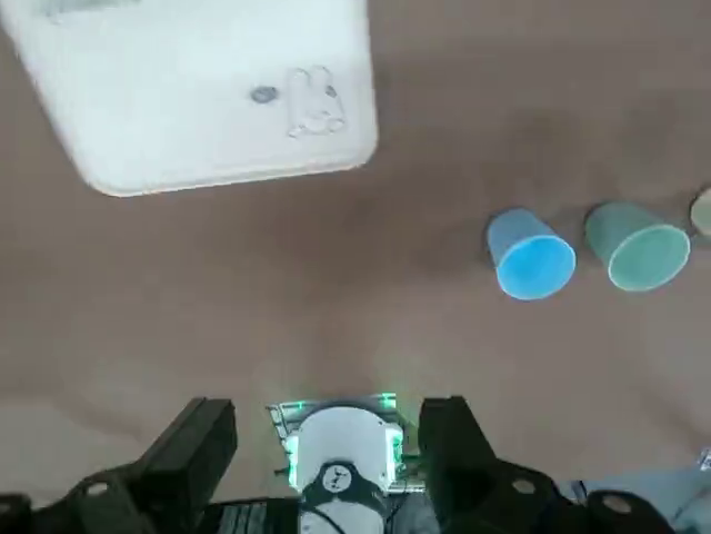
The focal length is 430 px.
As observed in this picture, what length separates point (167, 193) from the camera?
1.518 ft

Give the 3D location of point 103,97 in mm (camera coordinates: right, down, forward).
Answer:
(-244, -167, 407)

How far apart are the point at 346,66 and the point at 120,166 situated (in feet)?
0.83

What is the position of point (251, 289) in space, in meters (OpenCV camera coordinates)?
(-0.134, 0.023, 0.536)

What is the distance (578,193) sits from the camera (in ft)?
1.54

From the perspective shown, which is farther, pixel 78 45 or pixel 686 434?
pixel 686 434

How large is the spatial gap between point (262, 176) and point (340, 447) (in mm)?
383

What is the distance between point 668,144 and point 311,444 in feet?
1.87

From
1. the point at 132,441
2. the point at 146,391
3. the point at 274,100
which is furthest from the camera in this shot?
the point at 132,441

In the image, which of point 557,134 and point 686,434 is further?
point 686,434

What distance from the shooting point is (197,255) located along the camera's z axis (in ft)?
1.66

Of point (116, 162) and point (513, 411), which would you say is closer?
point (116, 162)

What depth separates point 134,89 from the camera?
0.40 meters

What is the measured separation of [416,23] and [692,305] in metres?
0.50

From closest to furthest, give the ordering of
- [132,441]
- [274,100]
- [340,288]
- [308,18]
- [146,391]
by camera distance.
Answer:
[308,18]
[274,100]
[340,288]
[146,391]
[132,441]

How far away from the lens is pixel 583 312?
1.851 feet

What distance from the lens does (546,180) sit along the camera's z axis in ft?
1.51

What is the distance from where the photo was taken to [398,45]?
387mm

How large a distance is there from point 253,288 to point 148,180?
0.560ft

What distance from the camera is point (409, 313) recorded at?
561 mm

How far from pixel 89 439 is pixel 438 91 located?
74.2 cm

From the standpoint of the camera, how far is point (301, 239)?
0.50 metres

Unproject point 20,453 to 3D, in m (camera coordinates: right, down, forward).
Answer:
(-0.566, 0.304, 0.714)
